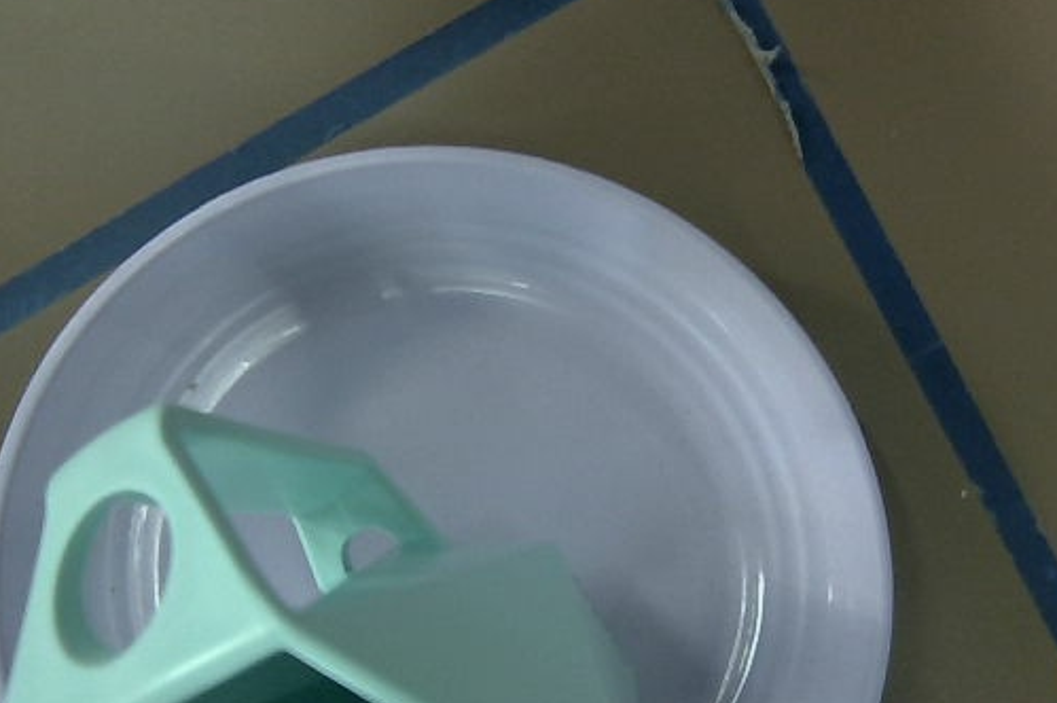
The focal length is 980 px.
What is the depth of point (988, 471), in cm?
23.4
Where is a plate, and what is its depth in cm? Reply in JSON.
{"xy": [560, 367], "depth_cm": 22.8}
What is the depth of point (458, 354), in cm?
22.8
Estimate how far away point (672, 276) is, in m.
0.219
